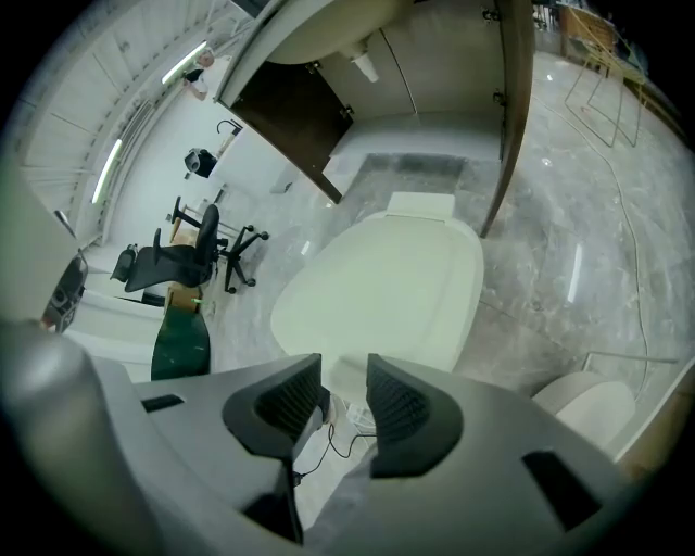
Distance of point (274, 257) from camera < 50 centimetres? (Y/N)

N.

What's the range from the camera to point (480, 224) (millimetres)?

501 millimetres, roughly.

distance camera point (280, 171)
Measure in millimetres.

1496 millimetres, roughly.

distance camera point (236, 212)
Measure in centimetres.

203.1 centimetres, roughly.

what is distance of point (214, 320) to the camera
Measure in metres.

Roughly 1.521 metres from the viewpoint.

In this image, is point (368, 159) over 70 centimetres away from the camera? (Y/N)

Y.

